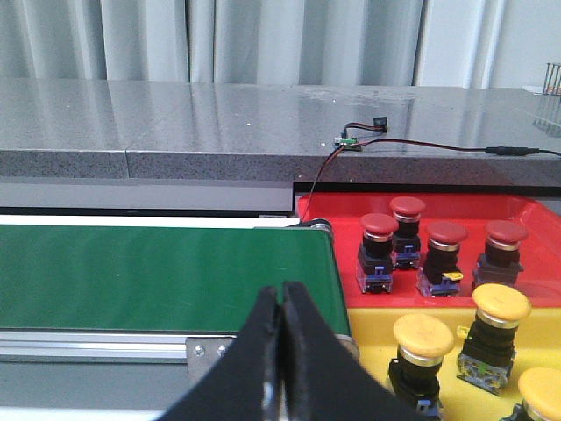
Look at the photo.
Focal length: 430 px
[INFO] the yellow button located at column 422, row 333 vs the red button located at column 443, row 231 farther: red button
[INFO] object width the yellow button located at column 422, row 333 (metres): 0.036
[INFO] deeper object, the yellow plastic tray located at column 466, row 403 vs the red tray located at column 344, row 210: red tray
